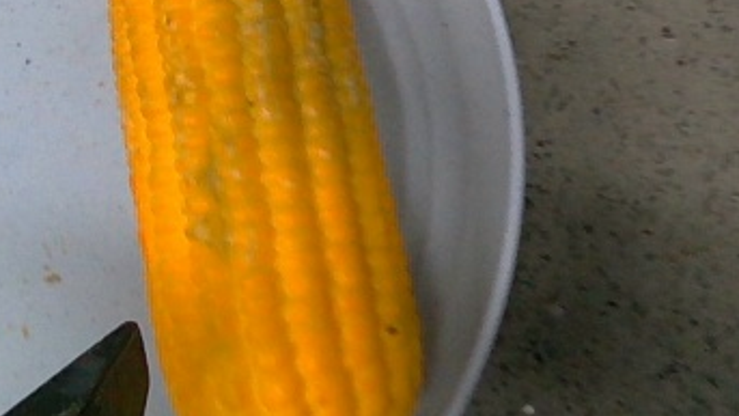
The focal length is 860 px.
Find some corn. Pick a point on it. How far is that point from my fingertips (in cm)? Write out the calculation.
Where the fingertips would meet: pixel (481, 345), depth ≈ 10.0 cm
Corn: pixel (272, 244), depth ≈ 14.8 cm
Forward = object depth - fingertip depth = 14.8 - 10.0 = 4.8 cm
Right of the fingertips ≈ -3.2 cm
Down from the fingertips ≈ -0.7 cm
Distance = √(forward² + right² + down²) = √(4.8² + (-3.2)² + (-0.7)²) = 5.8 cm
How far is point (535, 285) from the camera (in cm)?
20.6
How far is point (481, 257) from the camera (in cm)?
18.1
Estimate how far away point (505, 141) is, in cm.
18.1
